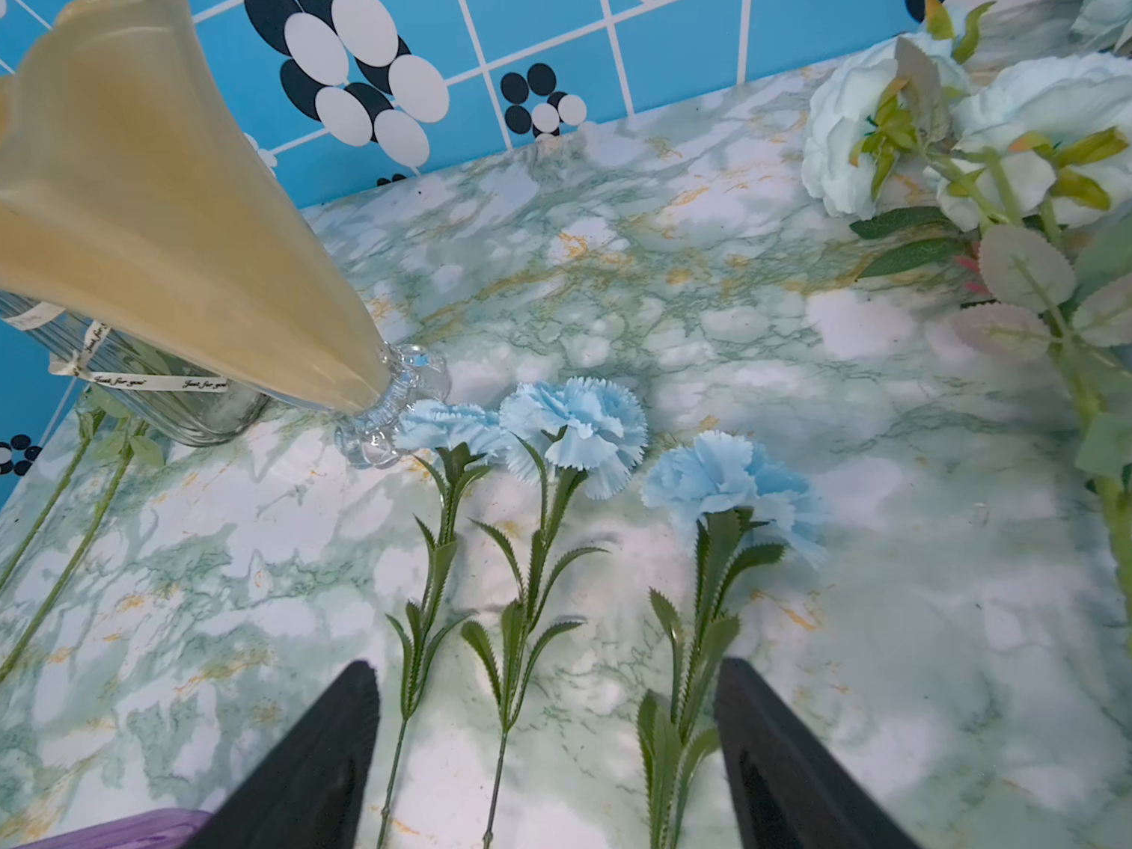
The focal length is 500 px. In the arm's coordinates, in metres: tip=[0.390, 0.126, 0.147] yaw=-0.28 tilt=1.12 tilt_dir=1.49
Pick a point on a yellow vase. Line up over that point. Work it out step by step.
Yellow vase: at (93, 192)
Spot straight below the gripper: (655, 736)
Gap right in the picture ≈ -0.138 m
Gap up in the picture ≈ 0.137 m
Picture right, in the arm's axes = (cos(yaw), sin(yaw)) = (cos(-0.28), sin(-0.28)) = (0.961, -0.276)
Picture up, in the arm's axes = (-sin(yaw), cos(yaw)) = (0.276, 0.961)
Move = gap right × picture right + gap up × picture up = -0.138 × (0.961, -0.276) + 0.137 × (0.276, 0.961) = (-0.095, 0.170) m
Goal = tip + move = (0.390, 0.126) + (-0.095, 0.170) = (0.295, 0.296) m
Distance to move = √((-0.095)² + 0.170²) = 0.195 m
Lined up before moving (within 0.02 m)? 0.195 ≥ 0.02, so no
